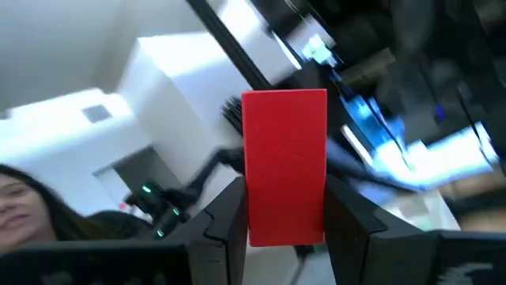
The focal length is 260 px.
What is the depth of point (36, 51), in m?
2.69
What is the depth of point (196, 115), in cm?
324.9
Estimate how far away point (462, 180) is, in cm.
64.0
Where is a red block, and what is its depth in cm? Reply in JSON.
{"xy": [283, 113], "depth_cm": 9.0}
